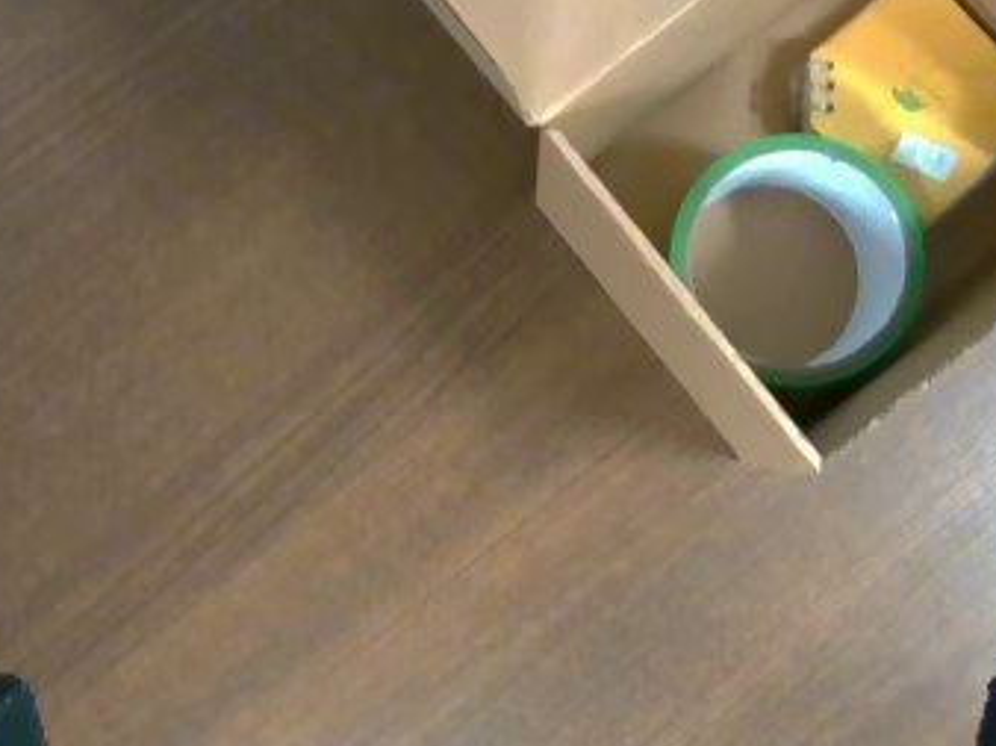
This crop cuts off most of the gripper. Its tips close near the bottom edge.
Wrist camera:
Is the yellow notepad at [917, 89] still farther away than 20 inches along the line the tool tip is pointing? No.
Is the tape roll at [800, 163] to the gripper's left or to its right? right
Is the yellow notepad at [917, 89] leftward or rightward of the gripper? right
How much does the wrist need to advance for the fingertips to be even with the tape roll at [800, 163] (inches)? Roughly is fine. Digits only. 11
